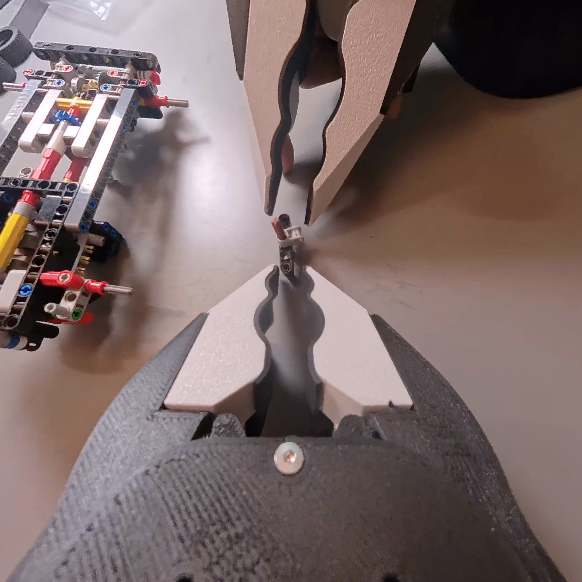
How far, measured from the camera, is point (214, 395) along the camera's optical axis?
0.217ft

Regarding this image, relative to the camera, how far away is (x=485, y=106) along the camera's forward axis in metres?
0.17

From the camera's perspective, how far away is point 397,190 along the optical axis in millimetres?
163

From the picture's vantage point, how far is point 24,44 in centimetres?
27.1

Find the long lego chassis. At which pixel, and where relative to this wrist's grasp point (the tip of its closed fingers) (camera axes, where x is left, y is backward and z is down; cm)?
(63,188), offset (13.6, 0.7, -4.6)

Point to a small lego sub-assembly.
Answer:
(288, 249)

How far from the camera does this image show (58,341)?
0.17m

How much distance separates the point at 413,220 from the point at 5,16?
1.832ft

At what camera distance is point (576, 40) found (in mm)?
151

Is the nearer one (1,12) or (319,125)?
(319,125)

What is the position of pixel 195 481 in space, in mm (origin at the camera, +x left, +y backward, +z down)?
(18, -47, 36)

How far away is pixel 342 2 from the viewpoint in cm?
11.4

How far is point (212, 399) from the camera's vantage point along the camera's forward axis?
0.07 meters

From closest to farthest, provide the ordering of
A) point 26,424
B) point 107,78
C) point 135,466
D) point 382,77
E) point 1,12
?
point 135,466 → point 382,77 → point 26,424 → point 107,78 → point 1,12

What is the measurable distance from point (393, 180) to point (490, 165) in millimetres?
61

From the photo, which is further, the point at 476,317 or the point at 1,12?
the point at 1,12

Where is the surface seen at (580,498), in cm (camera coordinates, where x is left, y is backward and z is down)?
(-12.8, -10.8, 9.2)

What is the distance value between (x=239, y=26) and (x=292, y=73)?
2.8 centimetres

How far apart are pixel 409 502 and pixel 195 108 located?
0.920 feet
